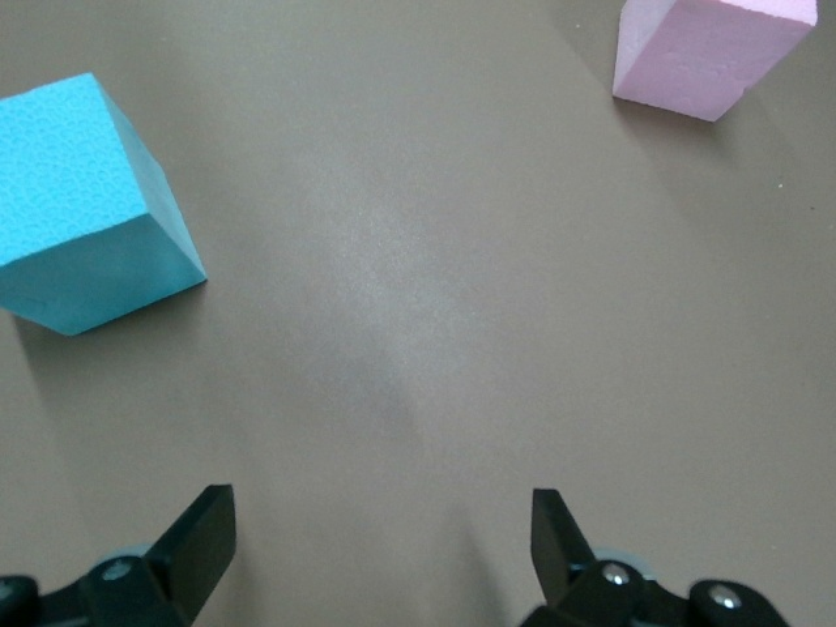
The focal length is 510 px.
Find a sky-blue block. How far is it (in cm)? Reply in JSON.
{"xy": [97, 247], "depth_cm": 16.7}
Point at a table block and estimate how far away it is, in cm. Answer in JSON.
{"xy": [689, 58], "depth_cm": 24.3}
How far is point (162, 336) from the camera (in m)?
0.214
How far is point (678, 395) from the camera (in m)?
0.229
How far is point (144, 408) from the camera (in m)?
0.205
